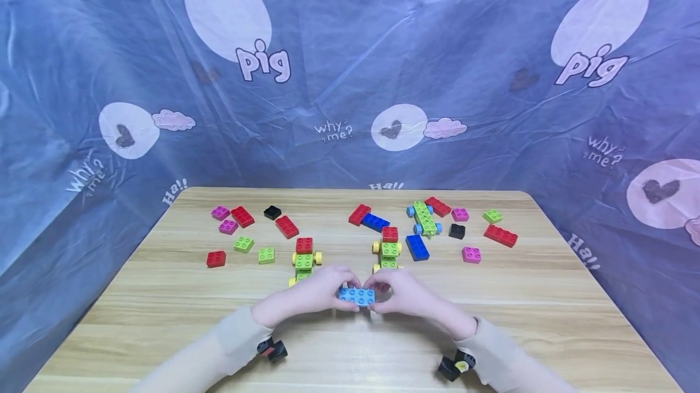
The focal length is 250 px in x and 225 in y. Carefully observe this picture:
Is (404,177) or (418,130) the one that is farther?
(404,177)

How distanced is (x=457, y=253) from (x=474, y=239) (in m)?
0.063

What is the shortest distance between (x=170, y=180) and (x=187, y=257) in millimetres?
255

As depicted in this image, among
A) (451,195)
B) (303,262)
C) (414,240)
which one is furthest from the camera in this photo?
(451,195)

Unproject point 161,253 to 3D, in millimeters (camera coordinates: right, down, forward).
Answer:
(-410, 143, 569)

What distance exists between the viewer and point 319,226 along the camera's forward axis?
2.072 feet

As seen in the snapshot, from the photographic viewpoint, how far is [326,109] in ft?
1.763

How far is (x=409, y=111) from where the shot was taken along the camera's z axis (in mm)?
544

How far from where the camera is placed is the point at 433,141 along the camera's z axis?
601 millimetres

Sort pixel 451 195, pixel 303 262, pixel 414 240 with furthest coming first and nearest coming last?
pixel 451 195
pixel 414 240
pixel 303 262

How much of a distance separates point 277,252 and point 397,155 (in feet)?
1.268

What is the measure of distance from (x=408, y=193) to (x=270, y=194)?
0.388 m

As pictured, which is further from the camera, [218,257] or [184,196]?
[184,196]

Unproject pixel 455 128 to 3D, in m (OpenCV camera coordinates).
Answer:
(0.250, -0.171, 0.571)

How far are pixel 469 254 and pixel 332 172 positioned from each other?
15.66 inches

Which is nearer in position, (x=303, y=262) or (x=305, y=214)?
(x=303, y=262)

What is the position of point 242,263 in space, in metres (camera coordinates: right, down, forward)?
(-0.222, 0.162, 0.554)

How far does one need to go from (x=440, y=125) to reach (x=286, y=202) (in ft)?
1.435

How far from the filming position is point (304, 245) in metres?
0.503

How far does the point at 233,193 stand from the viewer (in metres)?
0.714

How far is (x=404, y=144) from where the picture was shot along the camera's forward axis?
604 mm

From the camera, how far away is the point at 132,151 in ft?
1.829

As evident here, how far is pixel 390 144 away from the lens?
604 mm
